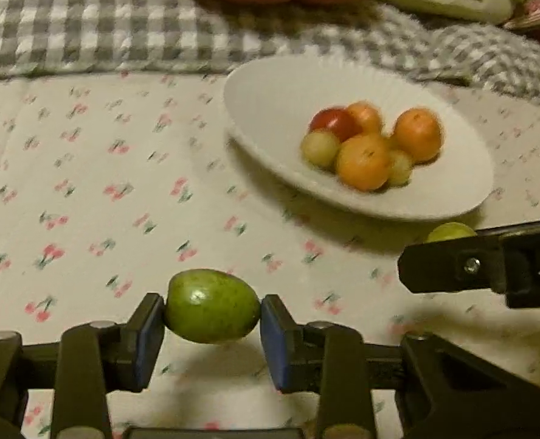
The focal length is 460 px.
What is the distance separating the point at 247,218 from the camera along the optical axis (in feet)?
0.894

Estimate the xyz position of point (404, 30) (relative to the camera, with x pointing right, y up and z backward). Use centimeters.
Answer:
(17.1, 22.8, -50.7)

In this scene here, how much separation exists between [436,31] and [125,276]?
0.610m

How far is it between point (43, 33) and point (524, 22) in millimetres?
692

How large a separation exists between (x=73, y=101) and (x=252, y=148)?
17.9 centimetres

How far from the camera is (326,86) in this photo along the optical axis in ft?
1.250

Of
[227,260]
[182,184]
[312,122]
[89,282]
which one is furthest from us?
[312,122]

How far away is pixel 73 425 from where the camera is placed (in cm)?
6.2

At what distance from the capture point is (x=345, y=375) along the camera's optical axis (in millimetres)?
84

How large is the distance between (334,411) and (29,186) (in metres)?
0.256

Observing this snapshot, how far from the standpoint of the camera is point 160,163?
11.68 inches

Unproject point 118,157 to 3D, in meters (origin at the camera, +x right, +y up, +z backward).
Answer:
(-0.104, 0.042, -0.296)

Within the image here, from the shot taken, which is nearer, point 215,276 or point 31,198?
point 215,276

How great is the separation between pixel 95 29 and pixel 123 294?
0.876 ft

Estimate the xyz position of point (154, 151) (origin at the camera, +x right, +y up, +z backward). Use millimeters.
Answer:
(-80, 47, -305)

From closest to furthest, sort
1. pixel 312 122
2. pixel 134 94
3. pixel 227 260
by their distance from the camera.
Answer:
pixel 227 260
pixel 312 122
pixel 134 94

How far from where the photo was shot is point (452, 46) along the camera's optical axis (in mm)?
587

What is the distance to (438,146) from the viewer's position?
324 mm

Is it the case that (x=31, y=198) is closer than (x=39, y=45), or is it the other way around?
(x=31, y=198)

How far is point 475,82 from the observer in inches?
20.87

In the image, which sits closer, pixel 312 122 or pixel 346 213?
pixel 346 213

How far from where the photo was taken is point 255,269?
247 millimetres

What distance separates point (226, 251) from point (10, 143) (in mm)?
182
